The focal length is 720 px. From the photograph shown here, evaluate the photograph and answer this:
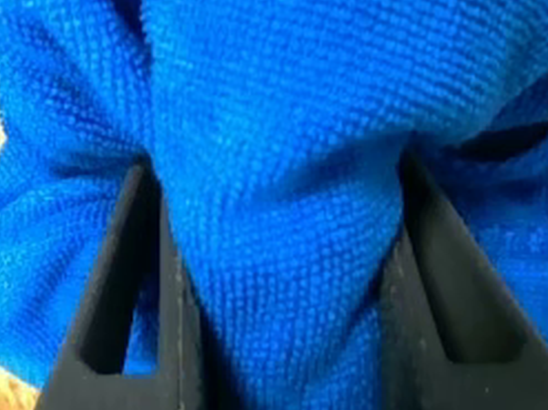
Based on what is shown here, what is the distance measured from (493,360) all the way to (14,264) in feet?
0.24

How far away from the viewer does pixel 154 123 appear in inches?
3.60

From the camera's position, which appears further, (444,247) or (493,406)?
(444,247)

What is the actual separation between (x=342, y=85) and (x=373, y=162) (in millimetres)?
14

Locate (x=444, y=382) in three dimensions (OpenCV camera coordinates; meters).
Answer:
(0.018, 0.019, 0.079)

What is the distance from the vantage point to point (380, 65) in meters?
0.08

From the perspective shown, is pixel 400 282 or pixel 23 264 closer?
pixel 400 282

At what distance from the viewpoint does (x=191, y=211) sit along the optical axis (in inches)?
3.44

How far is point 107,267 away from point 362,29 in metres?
0.04

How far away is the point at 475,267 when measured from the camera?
0.301ft

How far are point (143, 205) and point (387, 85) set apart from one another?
0.04 meters

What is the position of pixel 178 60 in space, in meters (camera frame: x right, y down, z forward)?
(-0.012, -0.017, 0.085)

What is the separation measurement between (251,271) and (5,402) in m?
0.19

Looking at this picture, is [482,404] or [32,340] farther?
[32,340]

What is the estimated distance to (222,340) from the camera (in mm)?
93

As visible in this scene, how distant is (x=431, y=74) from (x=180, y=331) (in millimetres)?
41

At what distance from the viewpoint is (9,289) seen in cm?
11.4

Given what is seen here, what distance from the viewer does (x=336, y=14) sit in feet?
0.25

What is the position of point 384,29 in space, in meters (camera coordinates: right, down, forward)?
(0.012, -0.019, 0.076)

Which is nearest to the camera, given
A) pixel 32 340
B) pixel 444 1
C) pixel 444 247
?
pixel 444 1

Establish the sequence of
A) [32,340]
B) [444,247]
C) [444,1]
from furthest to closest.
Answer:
[32,340] → [444,247] → [444,1]

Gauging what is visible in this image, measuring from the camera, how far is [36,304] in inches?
4.53

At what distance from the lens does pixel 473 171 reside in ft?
0.39
